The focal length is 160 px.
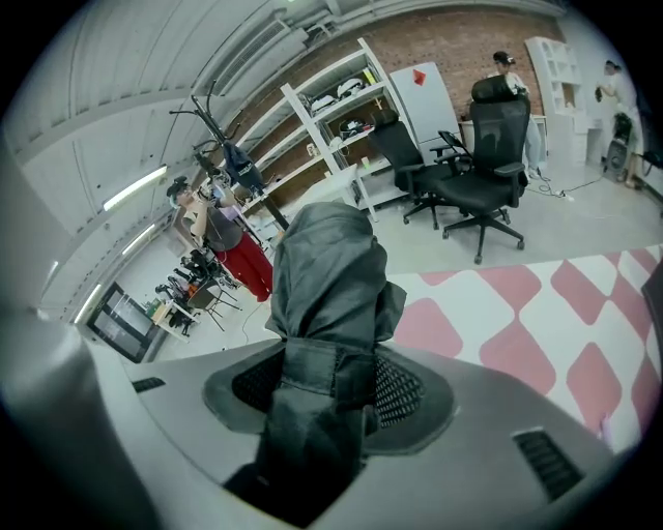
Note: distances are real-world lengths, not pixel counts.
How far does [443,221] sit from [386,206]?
0.91 metres

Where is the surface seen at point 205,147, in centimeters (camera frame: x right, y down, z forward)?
(-271.9, -253.4, 238.4)

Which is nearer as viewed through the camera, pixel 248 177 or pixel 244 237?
pixel 248 177

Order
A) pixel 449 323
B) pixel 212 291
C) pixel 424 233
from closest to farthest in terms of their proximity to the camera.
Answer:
1. pixel 449 323
2. pixel 424 233
3. pixel 212 291

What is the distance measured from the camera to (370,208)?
1867 mm

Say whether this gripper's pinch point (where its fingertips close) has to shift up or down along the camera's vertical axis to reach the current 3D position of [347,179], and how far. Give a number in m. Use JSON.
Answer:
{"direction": "up", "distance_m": 0.717}

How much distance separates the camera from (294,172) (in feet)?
6.66

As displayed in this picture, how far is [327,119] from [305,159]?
79.1 centimetres

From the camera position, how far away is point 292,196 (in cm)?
287.3

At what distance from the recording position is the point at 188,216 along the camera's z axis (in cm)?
96.0

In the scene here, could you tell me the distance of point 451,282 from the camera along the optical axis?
19.0 centimetres

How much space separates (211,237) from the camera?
1.08 m

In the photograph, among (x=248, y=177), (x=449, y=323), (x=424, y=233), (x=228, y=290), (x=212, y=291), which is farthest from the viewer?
(x=228, y=290)

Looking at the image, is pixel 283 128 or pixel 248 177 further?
pixel 283 128

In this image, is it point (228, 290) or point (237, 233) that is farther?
point (228, 290)

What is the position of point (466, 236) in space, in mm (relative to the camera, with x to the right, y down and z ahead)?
(1198, -237, 1109)

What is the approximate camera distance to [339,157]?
6.635ft

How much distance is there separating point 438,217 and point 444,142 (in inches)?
36.62

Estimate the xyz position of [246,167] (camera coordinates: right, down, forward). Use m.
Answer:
(-0.440, -0.504, 0.683)

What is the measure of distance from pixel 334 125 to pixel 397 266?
2199mm

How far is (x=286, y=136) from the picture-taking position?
2.11 m

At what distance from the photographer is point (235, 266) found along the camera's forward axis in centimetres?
126.8

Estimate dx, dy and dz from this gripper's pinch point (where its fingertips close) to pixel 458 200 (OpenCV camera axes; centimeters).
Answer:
(85.1, -47.0, 71.3)

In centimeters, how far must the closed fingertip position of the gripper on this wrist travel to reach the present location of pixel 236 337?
217.9

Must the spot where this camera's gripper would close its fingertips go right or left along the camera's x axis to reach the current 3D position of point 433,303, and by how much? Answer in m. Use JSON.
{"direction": "right", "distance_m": 0.145}

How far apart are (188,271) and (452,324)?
24.890 ft

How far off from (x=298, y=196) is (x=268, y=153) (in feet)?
3.49
